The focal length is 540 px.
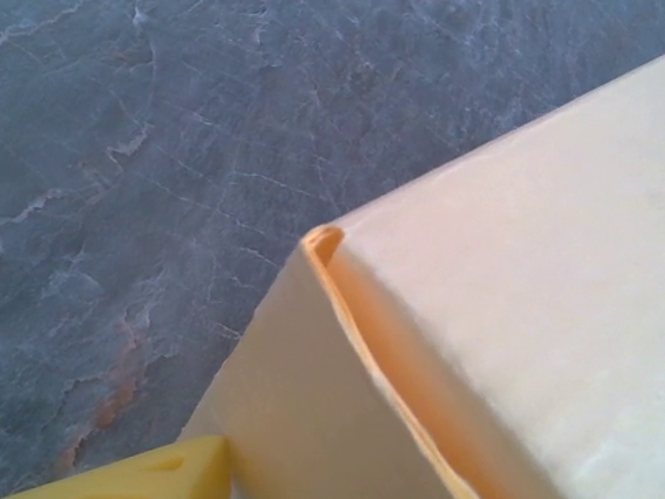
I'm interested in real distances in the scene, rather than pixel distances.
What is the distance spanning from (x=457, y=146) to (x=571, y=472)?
0.175 metres

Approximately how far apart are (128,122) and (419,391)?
12.2 cm

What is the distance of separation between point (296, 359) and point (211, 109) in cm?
11.3

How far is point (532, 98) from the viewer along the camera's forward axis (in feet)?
0.815

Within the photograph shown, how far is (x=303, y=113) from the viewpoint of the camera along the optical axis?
7.11 inches

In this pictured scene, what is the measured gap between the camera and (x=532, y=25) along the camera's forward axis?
26.9cm

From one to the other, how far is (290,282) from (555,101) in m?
0.230

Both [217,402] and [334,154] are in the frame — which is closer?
[217,402]

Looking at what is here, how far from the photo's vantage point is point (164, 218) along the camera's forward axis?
0.146 m

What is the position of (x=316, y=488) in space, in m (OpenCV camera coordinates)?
(-0.002, 0.033, 0.073)

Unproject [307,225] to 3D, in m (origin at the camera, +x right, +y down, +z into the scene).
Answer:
(-0.008, -0.007, 0.167)

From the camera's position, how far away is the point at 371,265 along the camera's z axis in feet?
0.211

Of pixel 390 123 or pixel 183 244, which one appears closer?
pixel 183 244

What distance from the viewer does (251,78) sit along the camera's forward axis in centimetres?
17.5

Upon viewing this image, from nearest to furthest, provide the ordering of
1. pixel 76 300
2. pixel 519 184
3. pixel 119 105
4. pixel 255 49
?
1. pixel 519 184
2. pixel 76 300
3. pixel 119 105
4. pixel 255 49

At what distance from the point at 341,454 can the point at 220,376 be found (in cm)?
2.8

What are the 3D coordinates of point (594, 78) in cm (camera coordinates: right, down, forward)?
(13.7, -8.9, 28.2)

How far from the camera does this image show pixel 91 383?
124mm

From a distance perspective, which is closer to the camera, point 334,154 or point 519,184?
point 519,184

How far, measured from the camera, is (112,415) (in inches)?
4.89

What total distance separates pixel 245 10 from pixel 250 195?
0.226 feet

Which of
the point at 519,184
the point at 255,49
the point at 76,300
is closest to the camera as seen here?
the point at 519,184

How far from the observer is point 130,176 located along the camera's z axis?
0.145 meters
